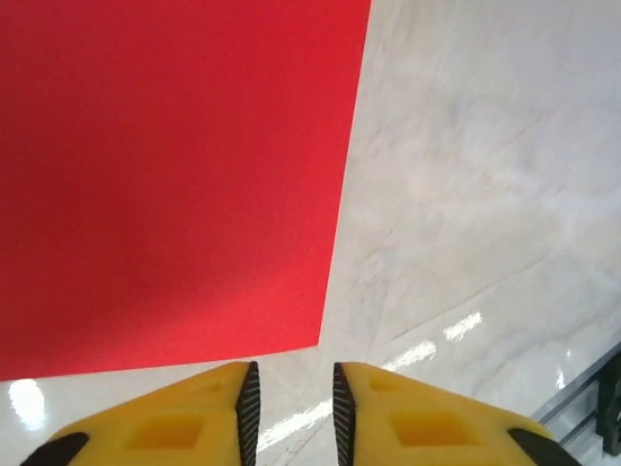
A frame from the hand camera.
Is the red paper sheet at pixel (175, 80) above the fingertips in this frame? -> Yes.
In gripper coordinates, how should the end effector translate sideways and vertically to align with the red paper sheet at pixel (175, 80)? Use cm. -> Left: 3.0 cm / up: 5.4 cm.
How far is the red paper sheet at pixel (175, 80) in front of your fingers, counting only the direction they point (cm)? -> Around 4.6 cm.
